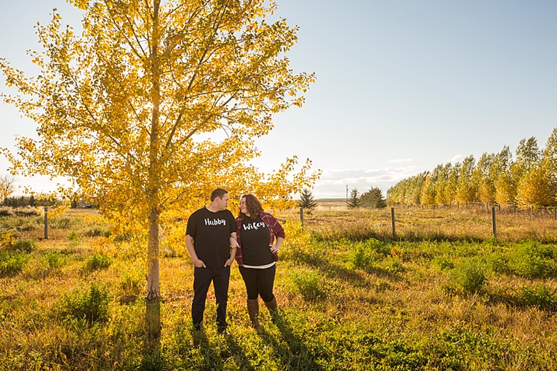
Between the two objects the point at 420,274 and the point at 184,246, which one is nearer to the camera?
the point at 184,246

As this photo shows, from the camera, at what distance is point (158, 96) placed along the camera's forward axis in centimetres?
507

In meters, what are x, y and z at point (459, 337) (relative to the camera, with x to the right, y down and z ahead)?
(2.40, 2.00, 4.32)

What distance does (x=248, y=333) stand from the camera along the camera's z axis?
4.47m

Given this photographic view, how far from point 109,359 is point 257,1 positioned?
591 centimetres

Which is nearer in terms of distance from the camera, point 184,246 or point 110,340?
point 110,340

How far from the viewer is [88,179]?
16.7ft

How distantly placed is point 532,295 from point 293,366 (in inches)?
193

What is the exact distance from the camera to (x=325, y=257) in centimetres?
1034

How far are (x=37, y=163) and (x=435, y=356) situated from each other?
635 cm

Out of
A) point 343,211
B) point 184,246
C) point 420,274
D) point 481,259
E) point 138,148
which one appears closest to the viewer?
point 138,148

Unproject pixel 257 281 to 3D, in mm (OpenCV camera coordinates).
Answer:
(-305, 1378, 4688)

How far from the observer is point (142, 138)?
521 centimetres

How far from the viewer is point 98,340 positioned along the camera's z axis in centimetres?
415

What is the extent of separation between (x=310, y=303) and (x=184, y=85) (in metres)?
4.53

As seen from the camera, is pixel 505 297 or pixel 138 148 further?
pixel 505 297

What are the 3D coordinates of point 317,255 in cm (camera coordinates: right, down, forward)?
(120, 217, 1019)

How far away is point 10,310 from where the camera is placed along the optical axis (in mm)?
5555

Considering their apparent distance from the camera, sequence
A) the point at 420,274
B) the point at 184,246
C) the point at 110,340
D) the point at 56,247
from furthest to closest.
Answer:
the point at 56,247 → the point at 420,274 → the point at 184,246 → the point at 110,340

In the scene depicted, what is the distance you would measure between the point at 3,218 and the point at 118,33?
23036 mm

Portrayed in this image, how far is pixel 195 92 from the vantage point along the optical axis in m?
5.53

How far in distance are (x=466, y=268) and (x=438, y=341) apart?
297 centimetres

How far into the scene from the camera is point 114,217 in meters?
5.40
